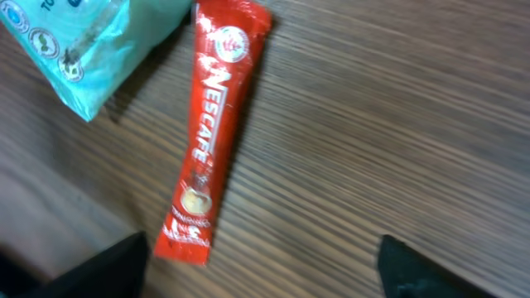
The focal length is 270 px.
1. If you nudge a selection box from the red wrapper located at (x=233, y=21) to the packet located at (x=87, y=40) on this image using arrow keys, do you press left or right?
Left.
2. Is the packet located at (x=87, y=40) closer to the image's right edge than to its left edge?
No.
